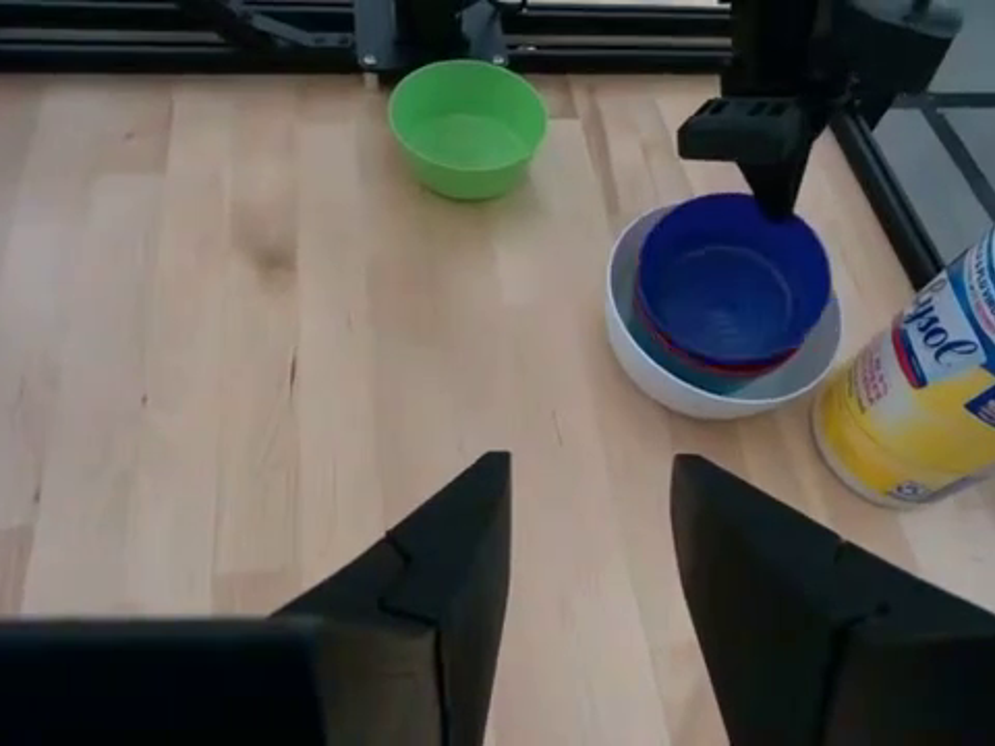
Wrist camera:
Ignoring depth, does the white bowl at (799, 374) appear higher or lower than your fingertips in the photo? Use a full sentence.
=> The white bowl at (799, 374) is higher in the photo.
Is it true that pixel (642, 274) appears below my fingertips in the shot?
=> No.
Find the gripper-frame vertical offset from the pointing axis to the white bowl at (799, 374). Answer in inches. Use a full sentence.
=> The gripper's vertical error to the white bowl at (799, 374), expressed in its own frame, is 3.7 in down.
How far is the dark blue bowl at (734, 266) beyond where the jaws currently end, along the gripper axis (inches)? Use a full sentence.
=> The dark blue bowl at (734, 266) lies ahead of the gripper tips, along the gripper axis, by 14.4 in.
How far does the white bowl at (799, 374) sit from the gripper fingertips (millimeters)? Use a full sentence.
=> The distance separating the white bowl at (799, 374) from the fingertips is 356 mm.
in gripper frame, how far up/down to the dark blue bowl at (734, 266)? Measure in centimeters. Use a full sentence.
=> The up/down move of the end effector in its own frame that lines it up with the dark blue bowl at (734, 266) is 3.7 cm down.
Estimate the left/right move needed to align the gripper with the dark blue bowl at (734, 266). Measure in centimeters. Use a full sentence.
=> I need to move sideways to line up with the dark blue bowl at (734, 266), and the move is 12.4 cm to the right.
